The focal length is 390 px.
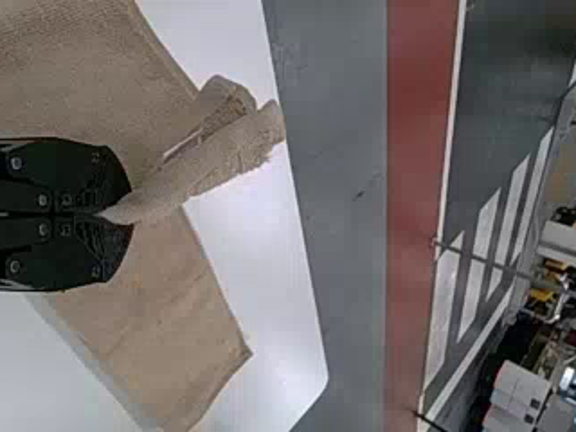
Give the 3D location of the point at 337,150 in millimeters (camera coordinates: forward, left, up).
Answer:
(2000, -248, 334)

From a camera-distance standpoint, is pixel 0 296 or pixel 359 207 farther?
pixel 359 207

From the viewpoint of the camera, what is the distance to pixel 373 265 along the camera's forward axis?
274.0cm

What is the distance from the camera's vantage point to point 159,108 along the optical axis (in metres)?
0.366

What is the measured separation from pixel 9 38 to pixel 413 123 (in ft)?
8.140

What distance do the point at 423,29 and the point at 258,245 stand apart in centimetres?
217.2

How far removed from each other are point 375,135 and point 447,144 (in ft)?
3.436

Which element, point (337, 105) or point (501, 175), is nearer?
point (337, 105)

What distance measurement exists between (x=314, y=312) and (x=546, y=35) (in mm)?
4392

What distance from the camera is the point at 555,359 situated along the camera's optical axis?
24.418 feet

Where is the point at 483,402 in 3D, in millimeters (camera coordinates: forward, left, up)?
(7126, -3470, -3325)

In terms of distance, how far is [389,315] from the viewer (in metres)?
3.260

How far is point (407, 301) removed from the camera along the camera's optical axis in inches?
135.50

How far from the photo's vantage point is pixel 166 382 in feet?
1.629

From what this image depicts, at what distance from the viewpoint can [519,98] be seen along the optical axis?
3873mm

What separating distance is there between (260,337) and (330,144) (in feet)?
4.732

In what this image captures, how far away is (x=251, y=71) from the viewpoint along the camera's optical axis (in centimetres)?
45.1

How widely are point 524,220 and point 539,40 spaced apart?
2827 millimetres

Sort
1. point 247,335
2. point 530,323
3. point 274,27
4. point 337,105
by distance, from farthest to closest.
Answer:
point 530,323 > point 337,105 > point 274,27 > point 247,335

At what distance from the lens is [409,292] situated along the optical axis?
3.402m

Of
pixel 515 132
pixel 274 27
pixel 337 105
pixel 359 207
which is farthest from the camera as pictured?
pixel 515 132

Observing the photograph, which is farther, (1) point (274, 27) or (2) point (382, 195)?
(2) point (382, 195)

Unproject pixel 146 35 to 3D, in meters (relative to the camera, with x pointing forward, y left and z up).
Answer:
(0.345, 0.129, 0.165)
